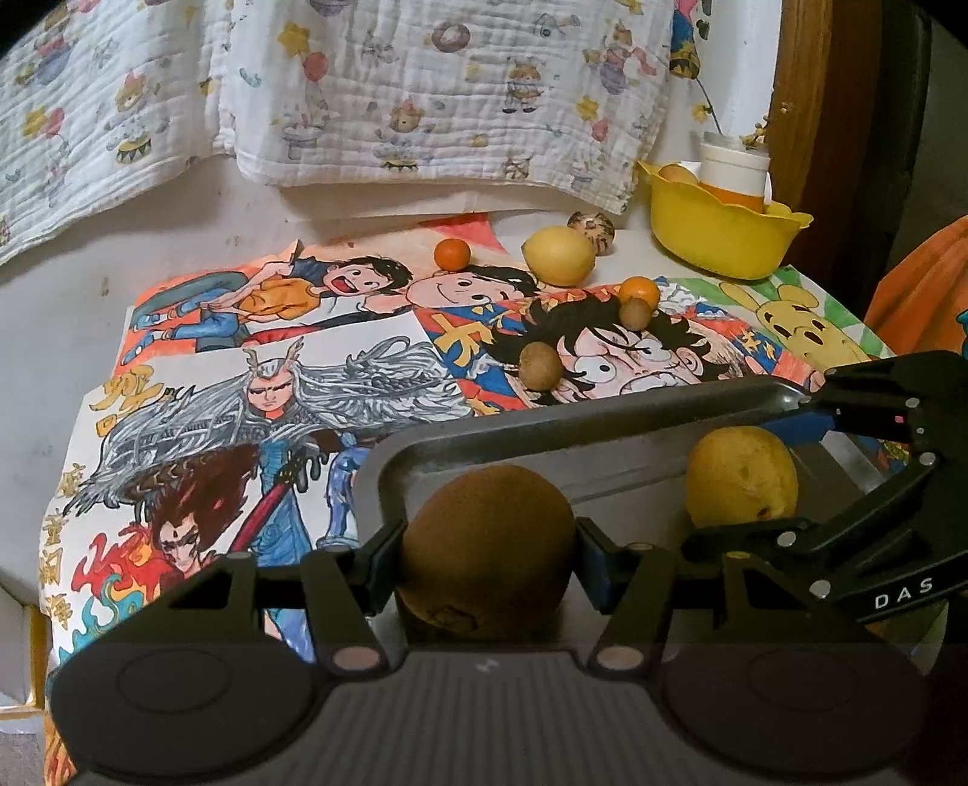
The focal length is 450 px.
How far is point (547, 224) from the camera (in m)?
0.489
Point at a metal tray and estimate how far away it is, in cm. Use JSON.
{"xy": [616, 454], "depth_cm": 23.2}
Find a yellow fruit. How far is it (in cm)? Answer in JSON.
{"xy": [741, 473], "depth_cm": 15.4}
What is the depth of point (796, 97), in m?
0.367
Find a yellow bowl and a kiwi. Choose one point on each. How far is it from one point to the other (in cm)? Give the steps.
Yellow bowl: pixel (731, 241), depth ≈ 39.8 cm
Kiwi: pixel (485, 555), depth ≈ 12.2 cm
Difference in the image plane ≈ 34.2 cm
Depth difference = 39.8 − 12.2 = 27.6 cm
Total distance = √(difference in the image plane² + depth difference²) = √(34.2² + 27.6²) = 43.9 cm
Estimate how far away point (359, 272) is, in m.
0.380
